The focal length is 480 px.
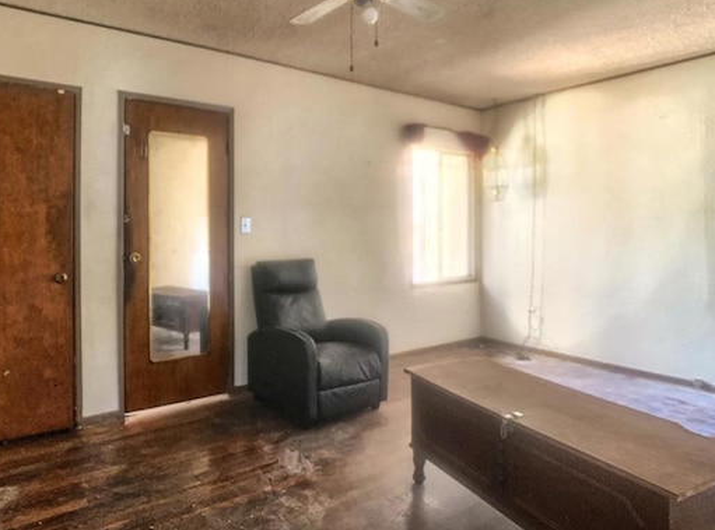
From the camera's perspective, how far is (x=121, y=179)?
301 cm

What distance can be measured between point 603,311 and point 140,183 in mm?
4038

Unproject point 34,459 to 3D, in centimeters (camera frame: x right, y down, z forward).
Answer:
(-176, 106, 254)

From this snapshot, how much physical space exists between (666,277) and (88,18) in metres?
4.66

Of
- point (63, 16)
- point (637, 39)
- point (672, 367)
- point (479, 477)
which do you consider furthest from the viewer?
point (672, 367)

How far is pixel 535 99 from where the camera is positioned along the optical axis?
16.1 feet

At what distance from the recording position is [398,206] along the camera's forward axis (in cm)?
463

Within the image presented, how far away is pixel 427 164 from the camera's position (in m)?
5.04

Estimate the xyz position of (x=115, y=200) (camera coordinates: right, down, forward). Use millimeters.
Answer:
(-1570, -417, 2999)

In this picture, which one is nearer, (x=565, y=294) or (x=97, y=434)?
(x=97, y=434)

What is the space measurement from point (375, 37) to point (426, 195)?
209 centimetres

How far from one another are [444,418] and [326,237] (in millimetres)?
2180

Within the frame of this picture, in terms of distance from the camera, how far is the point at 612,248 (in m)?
4.43

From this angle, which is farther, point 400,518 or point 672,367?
point 672,367

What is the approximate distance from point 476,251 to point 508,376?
10.7 feet

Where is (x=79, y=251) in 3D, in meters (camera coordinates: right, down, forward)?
(-1.74, -0.09, 2.88)

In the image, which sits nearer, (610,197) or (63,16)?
(63,16)

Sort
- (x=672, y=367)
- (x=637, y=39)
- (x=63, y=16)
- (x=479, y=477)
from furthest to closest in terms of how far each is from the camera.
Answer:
(x=672, y=367) > (x=637, y=39) > (x=63, y=16) > (x=479, y=477)

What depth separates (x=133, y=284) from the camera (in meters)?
3.10

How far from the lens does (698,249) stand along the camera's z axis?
156 inches

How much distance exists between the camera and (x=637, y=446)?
5.33 feet

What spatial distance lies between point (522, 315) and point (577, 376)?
100 centimetres

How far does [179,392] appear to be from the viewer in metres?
3.34
